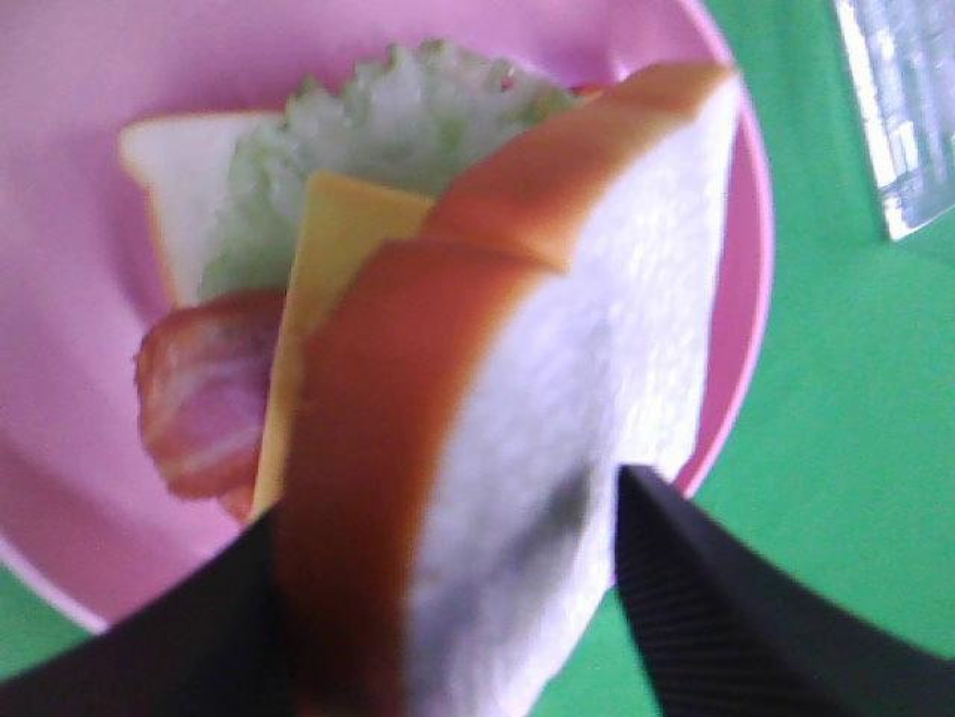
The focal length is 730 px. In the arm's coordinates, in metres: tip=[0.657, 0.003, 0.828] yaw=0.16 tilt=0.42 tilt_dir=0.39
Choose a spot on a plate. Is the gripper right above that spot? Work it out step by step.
Plate: at (94, 534)
Spot straight below the gripper: (340, 360)
Error right in the image: about -0.061 m
Error up in the image: about -0.031 m
Image right, in the arm's axes = (cos(yaw), sin(yaw)) = (cos(0.16), sin(0.16)) = (0.987, 0.159)
Image up, in the arm's axes = (-sin(yaw), cos(yaw)) = (-0.159, 0.987)
Move = error right * image right + error up * image up = -0.061 * (0.987, 0.159) + (-0.031) * (-0.159, 0.987) = (-0.055, -0.040) m
Target = tip + move = (0.657, 0.003) + (-0.055, -0.040) = (0.602, -0.037) m
Length of the move = sqrt((-0.055)^2 + (-0.040)^2) = 0.068 m
Lined up (within 0.02 m)? 0.068 >= 0.02, so no
